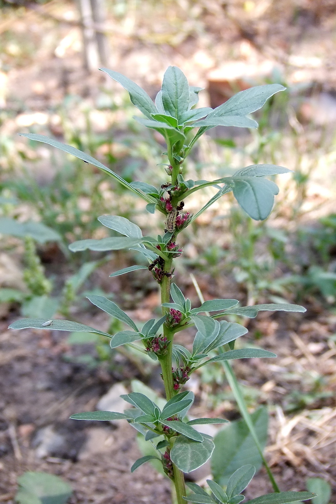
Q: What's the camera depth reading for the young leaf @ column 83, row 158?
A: Roughly 0.241 m
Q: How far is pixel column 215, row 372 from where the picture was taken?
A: Roughly 0.410 m
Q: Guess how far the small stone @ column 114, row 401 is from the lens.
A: Roughly 0.396 m
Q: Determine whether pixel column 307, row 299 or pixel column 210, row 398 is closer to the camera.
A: Pixel column 210, row 398
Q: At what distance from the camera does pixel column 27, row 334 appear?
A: Roughly 0.476 m
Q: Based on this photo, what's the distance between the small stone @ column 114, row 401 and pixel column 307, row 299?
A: Roughly 0.174 m
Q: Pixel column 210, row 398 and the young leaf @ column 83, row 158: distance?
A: Roughly 0.209 m
